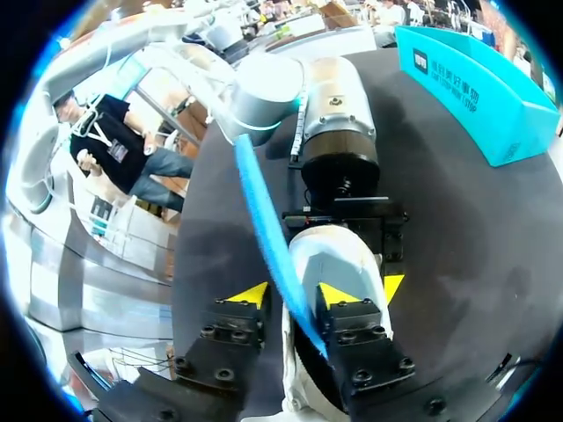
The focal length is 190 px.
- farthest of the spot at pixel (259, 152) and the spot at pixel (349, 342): spot at pixel (259, 152)
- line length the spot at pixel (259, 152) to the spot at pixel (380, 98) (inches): 11.2
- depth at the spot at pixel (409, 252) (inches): 7.3
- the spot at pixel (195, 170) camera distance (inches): 18.0
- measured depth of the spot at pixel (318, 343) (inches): 3.5
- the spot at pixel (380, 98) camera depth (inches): 11.9
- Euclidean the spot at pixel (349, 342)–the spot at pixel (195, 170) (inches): 20.7
